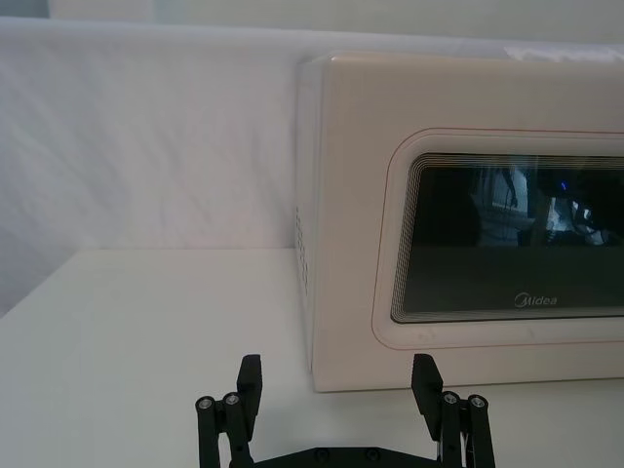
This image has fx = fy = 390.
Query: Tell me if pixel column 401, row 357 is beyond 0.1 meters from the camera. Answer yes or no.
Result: yes
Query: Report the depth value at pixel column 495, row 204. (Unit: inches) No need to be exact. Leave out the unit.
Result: 10
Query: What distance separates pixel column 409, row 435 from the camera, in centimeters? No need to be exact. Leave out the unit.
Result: 28
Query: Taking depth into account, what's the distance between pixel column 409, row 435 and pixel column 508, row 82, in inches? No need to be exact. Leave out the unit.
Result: 10
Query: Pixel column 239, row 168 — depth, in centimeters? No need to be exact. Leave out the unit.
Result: 53
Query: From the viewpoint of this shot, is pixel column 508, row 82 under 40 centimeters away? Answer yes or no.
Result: yes
